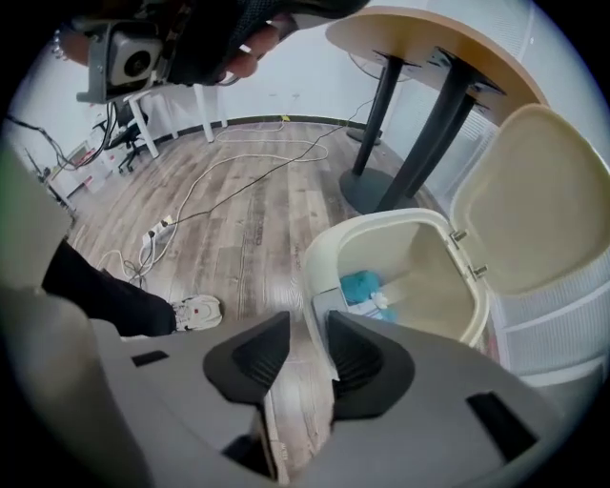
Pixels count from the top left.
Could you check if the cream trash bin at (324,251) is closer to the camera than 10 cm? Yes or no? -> No.
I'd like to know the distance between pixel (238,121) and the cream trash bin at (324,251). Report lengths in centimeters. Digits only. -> 199.4
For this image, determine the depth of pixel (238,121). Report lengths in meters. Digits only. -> 1.286
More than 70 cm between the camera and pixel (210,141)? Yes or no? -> Yes.
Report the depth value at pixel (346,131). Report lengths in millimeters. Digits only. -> 1364
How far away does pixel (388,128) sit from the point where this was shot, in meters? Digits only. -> 1.269
